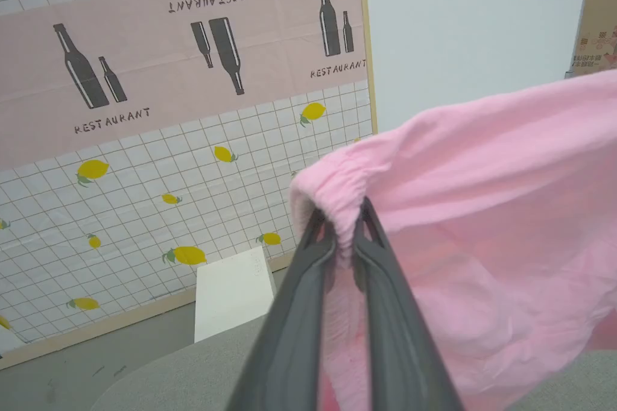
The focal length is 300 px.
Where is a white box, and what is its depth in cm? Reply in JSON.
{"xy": [233, 299], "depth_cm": 84.9}
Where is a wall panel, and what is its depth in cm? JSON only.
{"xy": [126, 97], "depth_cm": 68.4}
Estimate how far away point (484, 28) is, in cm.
114.5
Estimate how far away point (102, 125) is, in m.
0.691
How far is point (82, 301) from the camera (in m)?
0.875
